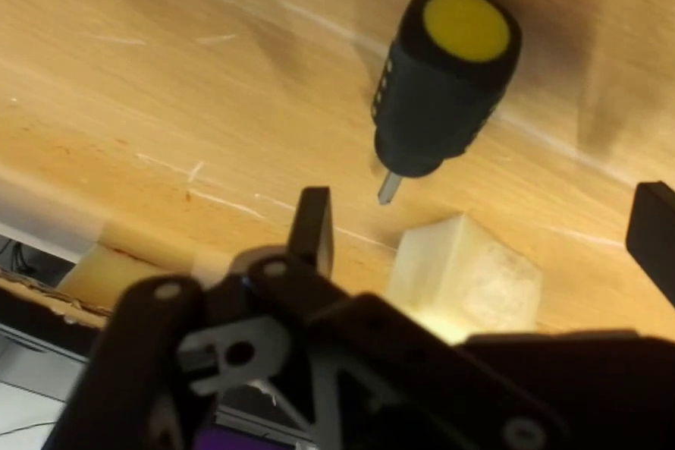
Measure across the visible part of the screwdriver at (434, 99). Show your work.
True span ≈ 3.2 cm
Endpoints: (380, 77), (486, 121)
Span in the image = √((486 - 380)² + (121 - 77)²) = 115 px
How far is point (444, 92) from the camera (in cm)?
14.3
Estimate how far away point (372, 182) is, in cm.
24.1
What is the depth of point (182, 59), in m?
0.214
